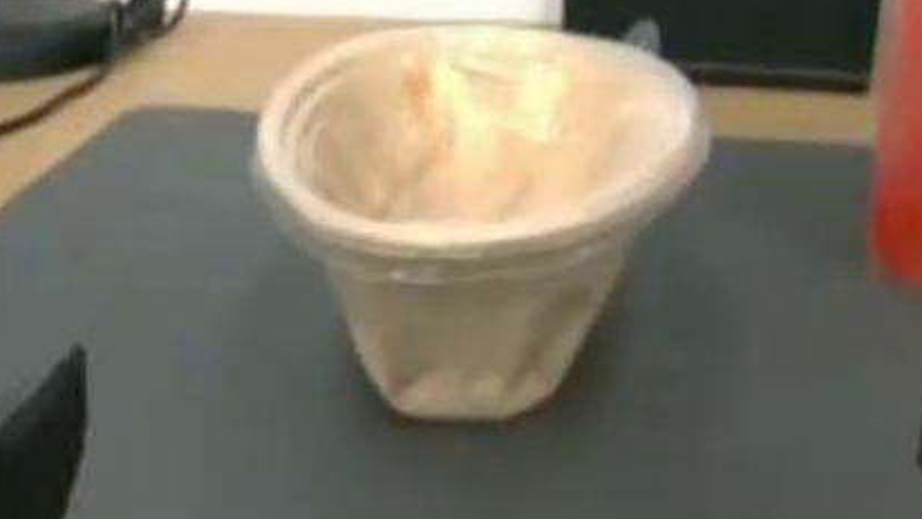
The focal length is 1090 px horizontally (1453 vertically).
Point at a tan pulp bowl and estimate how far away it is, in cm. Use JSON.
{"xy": [473, 175], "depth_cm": 44.7}
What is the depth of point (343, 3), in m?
0.900
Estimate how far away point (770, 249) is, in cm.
48.0
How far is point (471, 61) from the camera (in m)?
0.466
